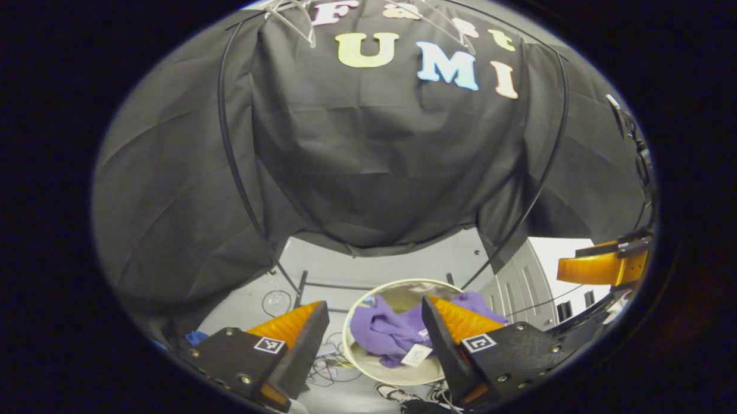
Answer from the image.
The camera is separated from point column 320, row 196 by 113.7 centimeters.
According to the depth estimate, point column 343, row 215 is 124.2 centimeters from the camera.
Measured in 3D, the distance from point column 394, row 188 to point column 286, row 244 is 106.6 centimeters.
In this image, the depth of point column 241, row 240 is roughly 95.0 centimeters.
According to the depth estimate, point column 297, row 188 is 110.8 centimeters from the camera.
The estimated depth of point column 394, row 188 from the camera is 106.6 centimeters.
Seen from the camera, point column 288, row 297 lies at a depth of 107.0 centimeters.
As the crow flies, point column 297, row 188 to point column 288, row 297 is 82.5 centimeters.
